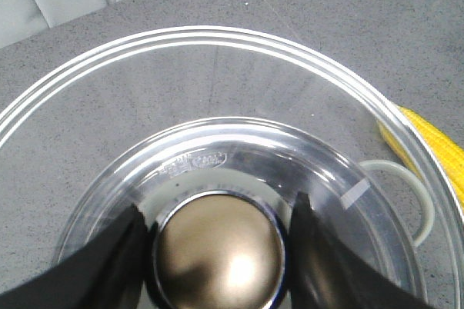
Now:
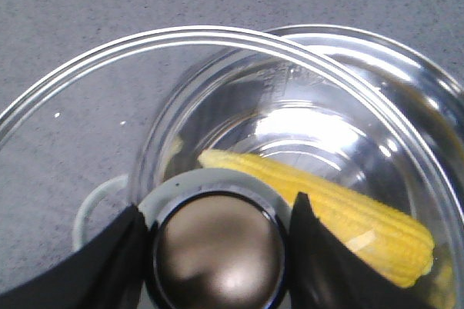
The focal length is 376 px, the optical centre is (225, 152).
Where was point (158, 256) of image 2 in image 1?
on the gripper
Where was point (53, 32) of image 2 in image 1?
out of view
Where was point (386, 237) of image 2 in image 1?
hidden
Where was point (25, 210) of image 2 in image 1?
out of view
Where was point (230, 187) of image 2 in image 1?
moved
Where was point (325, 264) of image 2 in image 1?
on the gripper
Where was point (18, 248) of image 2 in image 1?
out of view
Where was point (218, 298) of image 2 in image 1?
moved
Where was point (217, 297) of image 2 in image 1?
moved
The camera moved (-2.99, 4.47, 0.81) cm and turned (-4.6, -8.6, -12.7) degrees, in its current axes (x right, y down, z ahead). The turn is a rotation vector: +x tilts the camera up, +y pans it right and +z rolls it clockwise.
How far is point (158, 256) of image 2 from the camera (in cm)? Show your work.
In image 1: it moves with the camera, so can't triangulate
Estimated depth: about 10.8 cm
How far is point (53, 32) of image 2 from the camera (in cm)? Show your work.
In image 1: out of view, so can't triangulate
Estimated depth: about 45.7 cm
